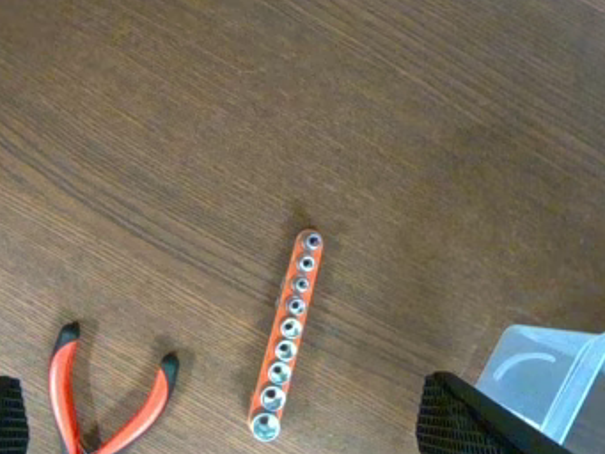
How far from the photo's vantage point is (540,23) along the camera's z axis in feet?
1.259

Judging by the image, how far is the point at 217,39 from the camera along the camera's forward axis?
0.348 metres

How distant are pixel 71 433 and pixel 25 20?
0.810 feet

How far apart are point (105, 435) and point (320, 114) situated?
0.230 metres

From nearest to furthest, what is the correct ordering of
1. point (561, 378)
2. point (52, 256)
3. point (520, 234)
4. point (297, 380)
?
point (561, 378), point (52, 256), point (297, 380), point (520, 234)

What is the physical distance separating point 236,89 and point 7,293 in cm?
18.4

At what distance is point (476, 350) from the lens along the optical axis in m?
0.368

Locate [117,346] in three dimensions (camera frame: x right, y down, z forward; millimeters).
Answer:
(-109, 71, 332)

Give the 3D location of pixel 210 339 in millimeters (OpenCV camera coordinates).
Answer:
(-56, 67, 341)

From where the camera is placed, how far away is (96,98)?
33.4 cm

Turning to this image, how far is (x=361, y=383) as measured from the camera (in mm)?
355

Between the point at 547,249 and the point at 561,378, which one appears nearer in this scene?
the point at 561,378

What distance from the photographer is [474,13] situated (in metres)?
0.377

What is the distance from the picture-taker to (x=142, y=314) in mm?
335

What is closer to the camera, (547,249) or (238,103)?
(238,103)

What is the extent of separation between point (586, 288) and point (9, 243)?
13.87 inches

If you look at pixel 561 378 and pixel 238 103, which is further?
pixel 238 103

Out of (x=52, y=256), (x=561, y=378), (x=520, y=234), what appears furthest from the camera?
(x=520, y=234)

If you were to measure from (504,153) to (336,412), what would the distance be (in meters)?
0.190

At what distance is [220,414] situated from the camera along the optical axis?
0.340m

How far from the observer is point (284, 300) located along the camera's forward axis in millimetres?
340

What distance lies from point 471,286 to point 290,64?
0.175 meters

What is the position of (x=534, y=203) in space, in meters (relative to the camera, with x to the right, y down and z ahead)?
(0.142, -0.015, 0.378)
